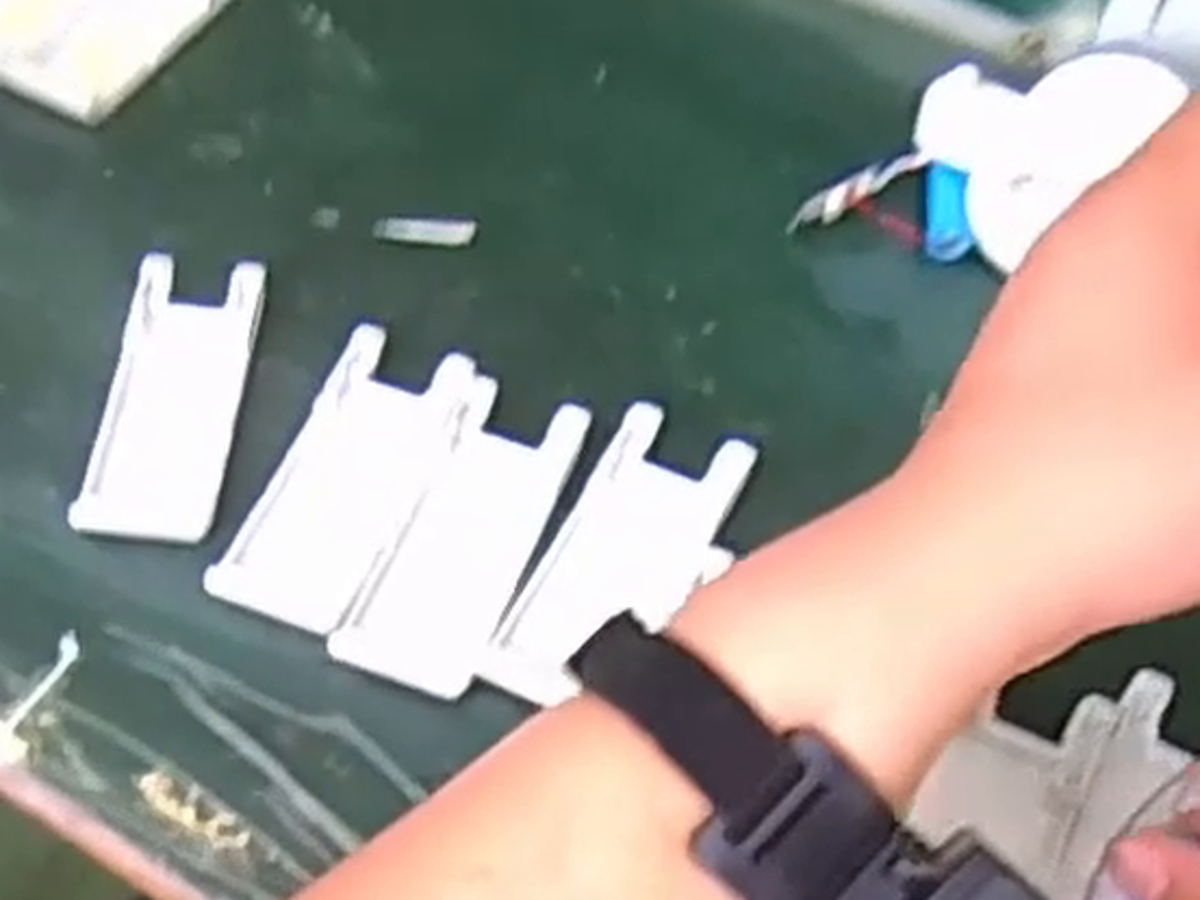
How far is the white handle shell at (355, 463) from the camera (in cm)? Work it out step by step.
Edge pixels: (455, 354), (287, 626)
Real size ≈ 9.4 cm
Size in pixels = √((455 − 287)² + (626 − 354)²) = 320 px
Focal length ≈ 1630 px
Distance = focal length × real size ÷ size in pixels = 1630 × 9.4 ÷ 320 = 47.9 cm
